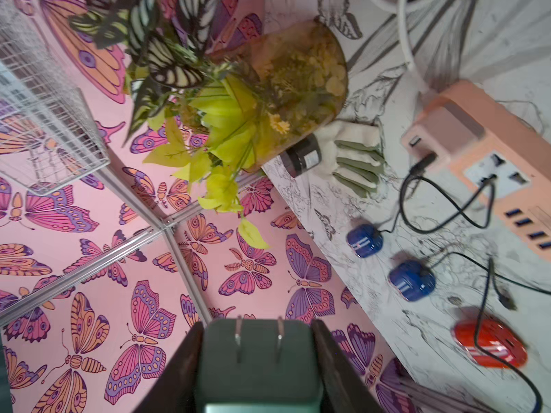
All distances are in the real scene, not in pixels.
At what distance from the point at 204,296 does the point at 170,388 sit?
2.396ft

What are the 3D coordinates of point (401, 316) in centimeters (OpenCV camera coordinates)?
(26.2, 21.6, 51.6)

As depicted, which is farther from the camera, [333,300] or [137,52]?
[333,300]

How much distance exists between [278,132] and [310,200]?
32.1 cm

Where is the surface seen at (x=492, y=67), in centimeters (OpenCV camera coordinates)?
(17.8, -10.7, 20.5)

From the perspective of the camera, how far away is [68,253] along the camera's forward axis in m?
0.627

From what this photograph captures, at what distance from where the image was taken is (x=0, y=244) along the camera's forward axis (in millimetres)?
476

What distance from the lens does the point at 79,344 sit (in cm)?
65.1

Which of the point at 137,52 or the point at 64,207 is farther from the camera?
the point at 64,207

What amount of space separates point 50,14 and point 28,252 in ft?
1.789

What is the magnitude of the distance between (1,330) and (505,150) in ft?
3.869

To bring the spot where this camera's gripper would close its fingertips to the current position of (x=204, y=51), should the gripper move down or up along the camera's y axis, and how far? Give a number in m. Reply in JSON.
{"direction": "up", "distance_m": 0.184}

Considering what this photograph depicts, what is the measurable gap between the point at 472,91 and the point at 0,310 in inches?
44.96

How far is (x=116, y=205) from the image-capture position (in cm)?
60.1

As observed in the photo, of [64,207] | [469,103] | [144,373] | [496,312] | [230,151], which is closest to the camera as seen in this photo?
[469,103]

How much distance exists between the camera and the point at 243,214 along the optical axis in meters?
0.845

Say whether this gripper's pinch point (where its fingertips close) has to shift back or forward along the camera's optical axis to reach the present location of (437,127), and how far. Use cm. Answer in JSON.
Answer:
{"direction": "forward", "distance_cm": 10.3}

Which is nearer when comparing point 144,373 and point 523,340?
point 523,340

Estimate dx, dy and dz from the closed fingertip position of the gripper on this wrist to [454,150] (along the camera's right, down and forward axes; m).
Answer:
(0.146, -0.090, 0.097)

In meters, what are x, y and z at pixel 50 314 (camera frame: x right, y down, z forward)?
(-0.701, 0.313, 0.671)

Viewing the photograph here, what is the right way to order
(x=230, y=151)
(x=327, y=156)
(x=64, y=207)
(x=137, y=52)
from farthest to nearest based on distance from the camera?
(x=64, y=207)
(x=327, y=156)
(x=230, y=151)
(x=137, y=52)

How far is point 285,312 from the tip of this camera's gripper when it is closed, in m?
0.688

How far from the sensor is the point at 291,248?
31.87 inches

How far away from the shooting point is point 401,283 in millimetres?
398

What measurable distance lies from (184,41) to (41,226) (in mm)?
580

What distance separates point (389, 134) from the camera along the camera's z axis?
1.048 feet

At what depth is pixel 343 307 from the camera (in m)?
0.753
